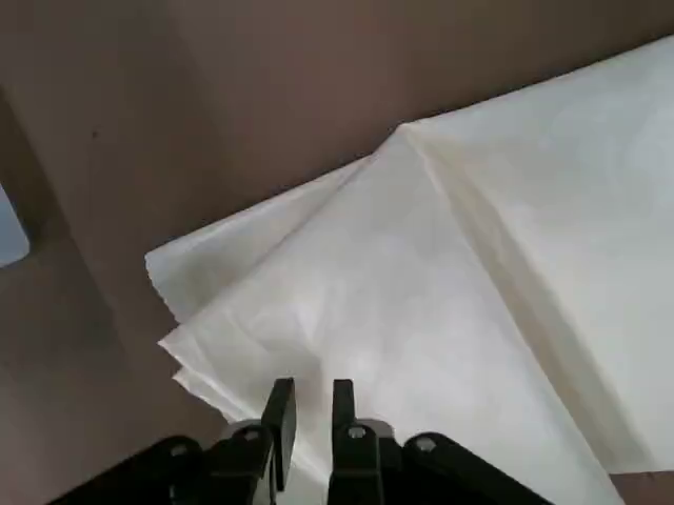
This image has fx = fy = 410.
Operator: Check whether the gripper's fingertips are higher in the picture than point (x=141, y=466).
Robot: Yes.
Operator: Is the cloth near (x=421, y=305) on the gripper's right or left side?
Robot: The cloth near (x=421, y=305)? right.
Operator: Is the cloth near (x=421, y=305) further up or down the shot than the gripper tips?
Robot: The cloth near (x=421, y=305) is further up in the shot.
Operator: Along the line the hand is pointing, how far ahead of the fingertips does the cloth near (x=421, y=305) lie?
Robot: 0.097 meters or so.
